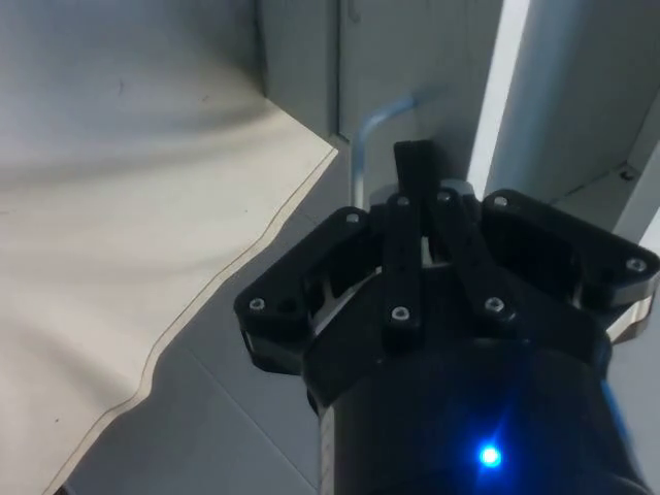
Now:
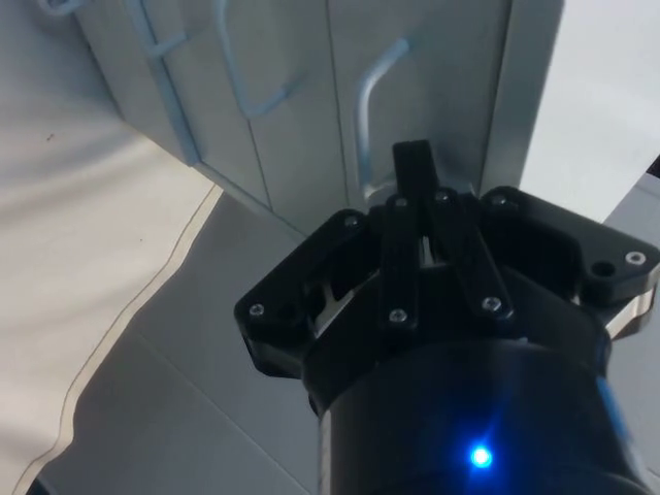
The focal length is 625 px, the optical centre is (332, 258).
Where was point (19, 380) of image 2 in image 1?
[120, 323]
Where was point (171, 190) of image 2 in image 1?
[279, 169]
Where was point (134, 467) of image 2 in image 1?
[149, 460]
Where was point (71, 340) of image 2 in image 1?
[169, 295]
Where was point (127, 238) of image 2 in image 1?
[235, 207]
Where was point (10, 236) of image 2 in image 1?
[151, 183]
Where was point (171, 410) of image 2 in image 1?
[194, 407]
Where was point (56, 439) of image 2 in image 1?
[136, 389]
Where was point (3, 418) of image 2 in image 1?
[98, 359]
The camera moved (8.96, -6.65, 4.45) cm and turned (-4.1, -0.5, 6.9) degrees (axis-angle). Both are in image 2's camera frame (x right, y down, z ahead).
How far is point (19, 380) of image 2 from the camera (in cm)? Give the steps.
Match in image 1: (120, 323)
Lens distortion: small
Without the rotation = (120, 323) rotated by (4.1, 0.5, -6.9) degrees = (134, 302)
Disparity in x = 134 - 19 = 115 px
Pixels from centre = 134 - 332 = -198 px
Depth = (focal length × move right - pixels from centre × move ahead) / disparity = (625 × 8.96 - (-198) × 4.45) / 115 = (5600 - (-881.1)) / 115 = 6481.1 / 115 = 56.4 cm
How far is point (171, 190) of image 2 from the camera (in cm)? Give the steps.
Match in image 1: (279, 169)
Lens distortion: small
Without the rotation = (279, 169) rotated by (4.1, 0.5, -6.9) degrees = (271, 130)
Disparity in x = 271 - 171 = 100 px
Pixels from centre = 271 - 332 = -61 px
Depth = (focal length × move right - pixels from centre × move ahead) / disparity = (625 × 8.96 - (-61) × 4.45) / 100 = (5600 - (-271.45)) / 100 = 5871.45 / 100 = 58.7 cm
